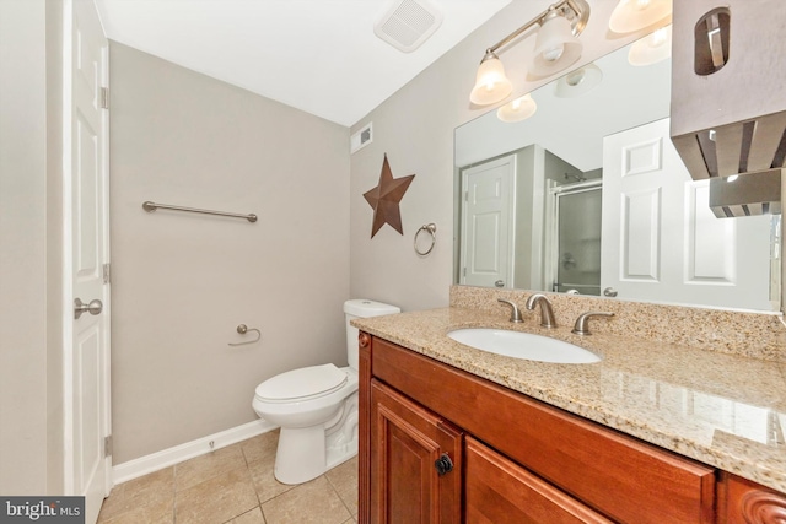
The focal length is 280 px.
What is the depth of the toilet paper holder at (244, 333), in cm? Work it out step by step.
Edges: (228, 344), (261, 332)
Real size ≈ 21.6 cm
Size in the image = sqrt((261 - 228)^2 + (344 - 332)^2) = 35 px
Distance = focal length * real size / size in the image = 280 * 21.6 / 35 = 172.8 cm
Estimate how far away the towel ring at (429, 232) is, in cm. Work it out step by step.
Edges: (426, 223), (423, 257)
Real size ≈ 17.3 cm
Size in the image = sqrt((426 - 423)^2 + (257 - 223)^2) = 34 px
Distance = focal length * real size / size in the image = 280 * 17.3 / 34 = 142.5 cm
